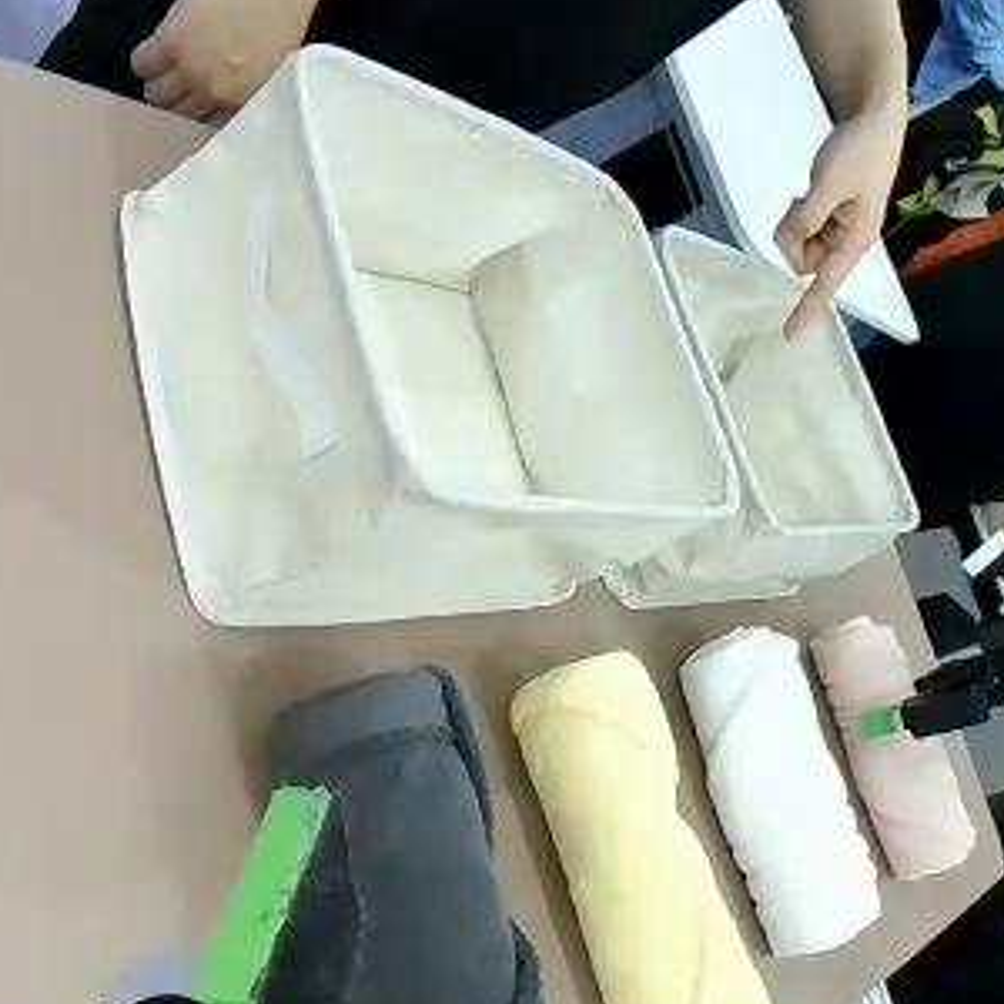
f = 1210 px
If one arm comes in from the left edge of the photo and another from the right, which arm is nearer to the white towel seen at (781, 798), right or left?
right

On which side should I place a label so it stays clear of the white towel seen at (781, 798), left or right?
left

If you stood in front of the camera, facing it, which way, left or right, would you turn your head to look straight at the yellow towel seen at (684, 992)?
left

